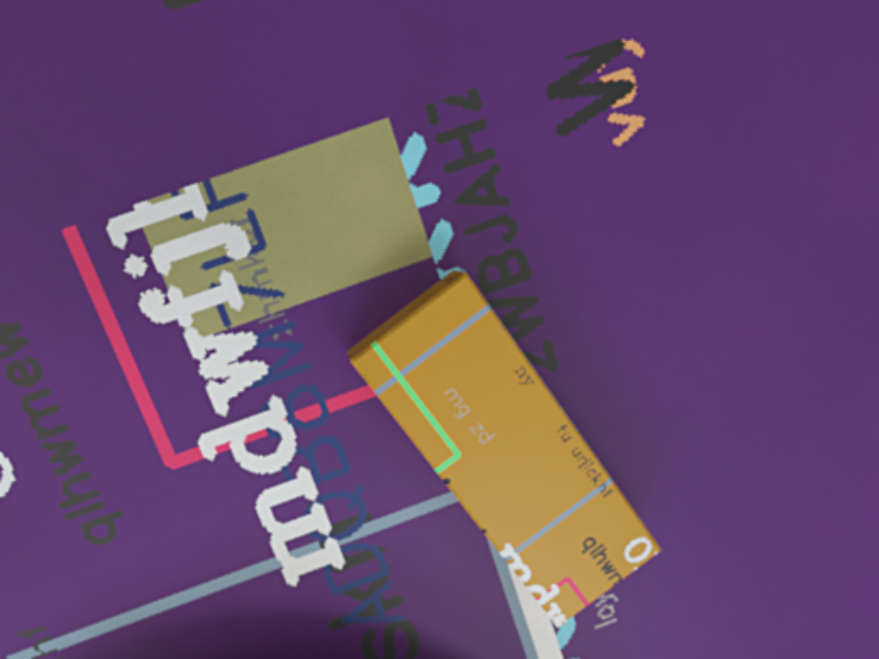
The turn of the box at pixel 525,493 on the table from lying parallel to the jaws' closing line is 56°.
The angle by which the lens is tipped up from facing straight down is 12°.
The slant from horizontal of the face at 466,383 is 0°.
